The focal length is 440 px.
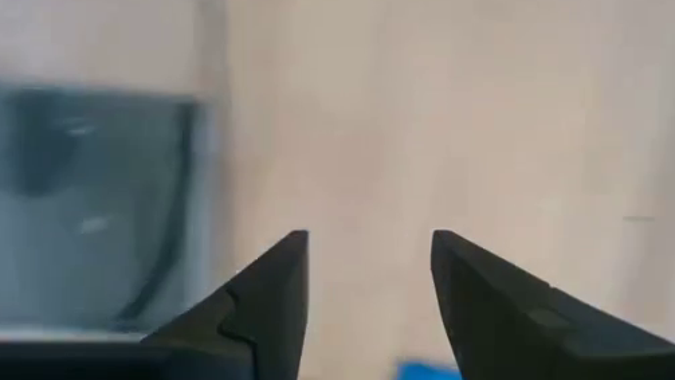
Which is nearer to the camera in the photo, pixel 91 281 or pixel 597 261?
pixel 91 281

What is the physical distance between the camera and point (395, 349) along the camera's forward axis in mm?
272

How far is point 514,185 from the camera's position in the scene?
0.262 metres

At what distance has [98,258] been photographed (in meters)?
0.233

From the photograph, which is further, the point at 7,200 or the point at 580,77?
the point at 580,77

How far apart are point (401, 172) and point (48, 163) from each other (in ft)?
0.630

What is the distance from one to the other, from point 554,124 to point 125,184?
0.246 metres

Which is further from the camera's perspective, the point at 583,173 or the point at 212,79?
the point at 583,173

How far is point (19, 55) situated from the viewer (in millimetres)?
212

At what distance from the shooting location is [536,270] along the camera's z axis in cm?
27.5

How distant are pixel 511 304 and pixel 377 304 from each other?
0.203m

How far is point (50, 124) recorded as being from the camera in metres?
0.219

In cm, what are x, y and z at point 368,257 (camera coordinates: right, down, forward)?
(1.8, 3.9, 25.9)

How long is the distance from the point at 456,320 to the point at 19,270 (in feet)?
0.798

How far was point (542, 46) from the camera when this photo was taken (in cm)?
24.7

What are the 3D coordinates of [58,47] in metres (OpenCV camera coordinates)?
(-0.144, -0.074, 0.214)

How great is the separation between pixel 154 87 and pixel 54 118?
0.055m

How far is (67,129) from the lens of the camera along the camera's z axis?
220mm

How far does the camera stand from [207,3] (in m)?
0.220

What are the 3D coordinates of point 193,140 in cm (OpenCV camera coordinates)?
(-7.9, -2.7, 23.3)

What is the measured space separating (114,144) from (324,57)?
0.398ft
